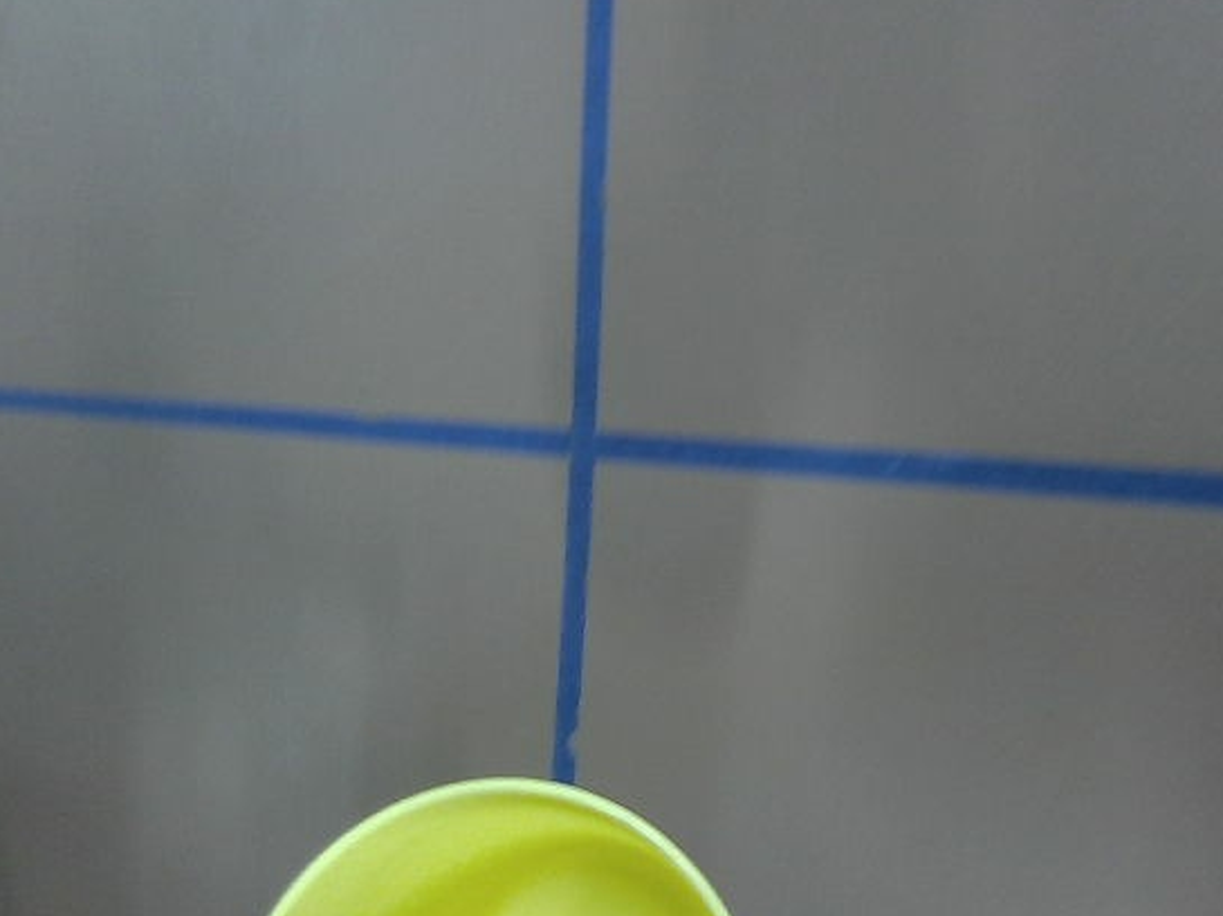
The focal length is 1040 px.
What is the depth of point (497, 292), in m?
0.385
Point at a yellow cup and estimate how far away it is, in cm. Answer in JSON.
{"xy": [492, 892], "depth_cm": 19.4}
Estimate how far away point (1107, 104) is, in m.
0.300
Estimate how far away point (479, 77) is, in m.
0.387
